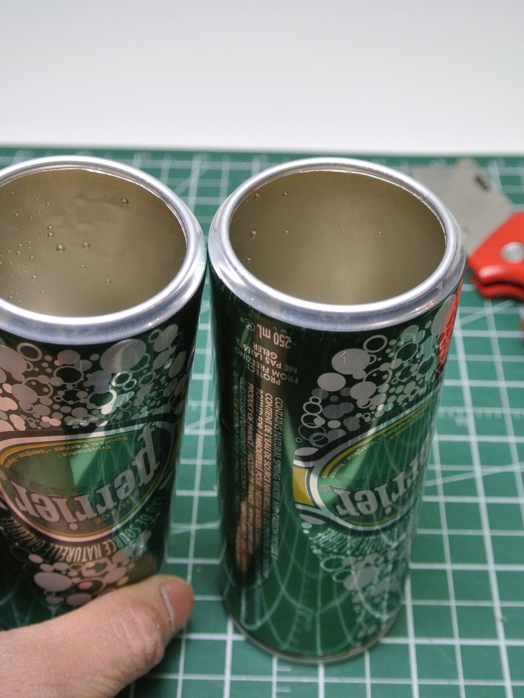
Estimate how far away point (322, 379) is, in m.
0.257
